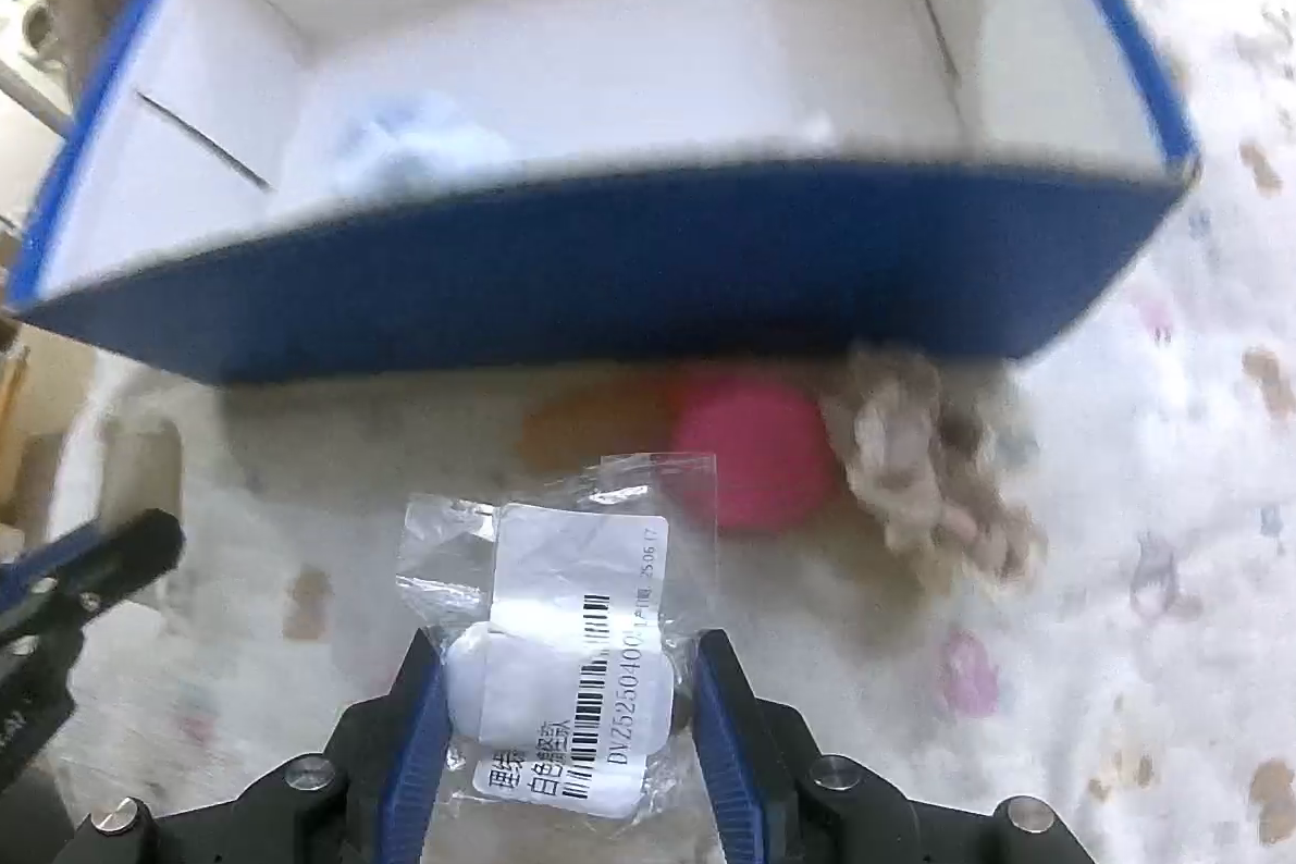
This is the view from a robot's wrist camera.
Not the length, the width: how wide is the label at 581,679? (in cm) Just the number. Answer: 3.0
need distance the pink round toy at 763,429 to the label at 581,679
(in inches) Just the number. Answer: 3.4
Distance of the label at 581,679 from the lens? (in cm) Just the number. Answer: 10.4
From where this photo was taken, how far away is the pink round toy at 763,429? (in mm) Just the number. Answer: 162
